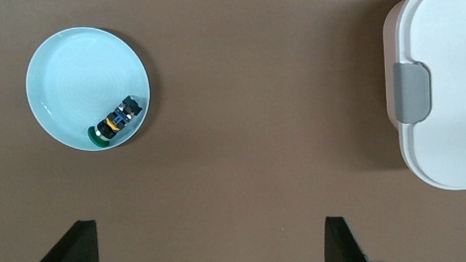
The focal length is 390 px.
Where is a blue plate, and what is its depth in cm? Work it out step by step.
Pixel: (83, 69)
Edges: (42, 43), (133, 134)
Apparent span = √((133 − 42)² + (134 − 43)²) = 129 px
Actual span ≈ 18.8 cm
Depth = focal length × actual span ÷ apparent span = 390 × 18.8 ÷ 129 = 56.8 cm
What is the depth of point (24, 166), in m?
0.61
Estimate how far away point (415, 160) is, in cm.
41.7
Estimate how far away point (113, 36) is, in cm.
54.5
